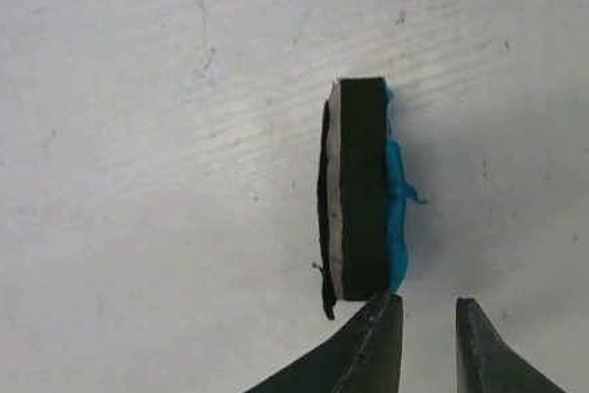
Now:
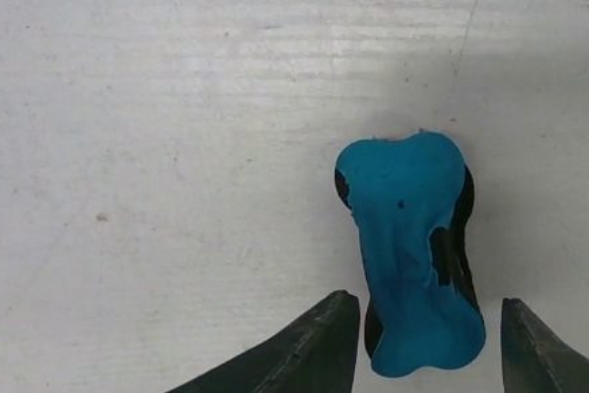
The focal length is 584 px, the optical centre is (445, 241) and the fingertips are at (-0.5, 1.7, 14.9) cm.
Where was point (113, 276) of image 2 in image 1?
out of view
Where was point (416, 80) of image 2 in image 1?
[171, 22]
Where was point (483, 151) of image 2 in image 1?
[248, 69]
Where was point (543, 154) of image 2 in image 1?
[301, 57]
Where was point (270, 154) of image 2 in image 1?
[71, 121]
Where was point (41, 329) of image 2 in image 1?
out of view
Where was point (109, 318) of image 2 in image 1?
out of view
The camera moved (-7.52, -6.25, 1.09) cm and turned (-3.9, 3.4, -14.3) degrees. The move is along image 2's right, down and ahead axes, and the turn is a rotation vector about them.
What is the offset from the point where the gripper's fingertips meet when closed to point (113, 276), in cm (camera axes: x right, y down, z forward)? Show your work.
Match in image 1: out of view, so can't triangulate
Depth ≈ 19.3 cm
Right of the camera = (x - centre x) * depth / focal length = (113 - 445) * 19.3 / 584 = -11.0 cm
Down from the camera = (y - centre y) * depth / focal length = (276 - 241) * 19.3 / 584 = 1.2 cm
From the fingertips = (right, down, depth) - fingertips = (-11.0, 1.2, 19.3) - (-0.5, 1.7, 14.9) = (-10.5, -0.5, 4.4) cm
Between the fingers? no
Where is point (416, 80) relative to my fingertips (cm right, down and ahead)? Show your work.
Match in image 1: (171, 22)
Lens distortion: small
Without the rotation = (171, 22) rotated by (3.9, -3.4, 14.3) degrees = (190, -101)
Shift in x = 190 - 416 = -226 px
Pixels from centre = 190 - 445 = -255 px
Depth = (focal length * move right - pixels from centre * move ahead) / shift = (584 * (-7.52) - (-255) * 1.09) / (-226) = (-4391.68 - (-277.95)) / (-226) = -4113.73 / (-226) = 18.2 cm
Right of the camera = (x - centre x) * depth / focal length = (416 - 445) * 18.2 / 584 = -0.9 cm
Down from the camera = (y - centre y) * depth / focal length = (80 - 241) * 18.2 / 584 = -5.0 cm
From the fingertips = (right, down, depth) - fingertips = (-0.9, -5.0, 18.2) - (-0.5, 1.7, 14.9) = (-0.4, -6.7, 3.3) cm
Between the fingers? no
